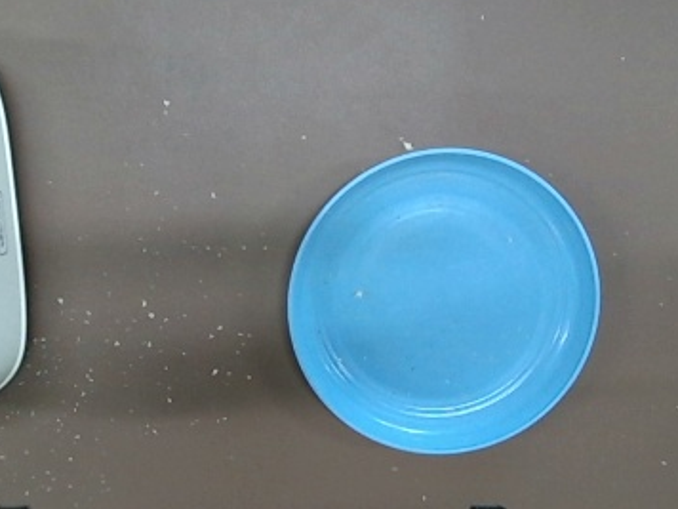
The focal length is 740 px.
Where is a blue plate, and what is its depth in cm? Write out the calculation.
Position in the image: (442, 286)
Endpoints: (288, 301), (598, 301)
Size in pixels = 598 − 288 = 310 px
Real size ≈ 19.9 cm
Depth = focal length × real size / size in pixels = 740 × 19.9 / 310 = 47.5 cm
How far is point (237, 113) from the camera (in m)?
0.47
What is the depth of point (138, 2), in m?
0.46
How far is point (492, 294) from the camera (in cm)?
48.4
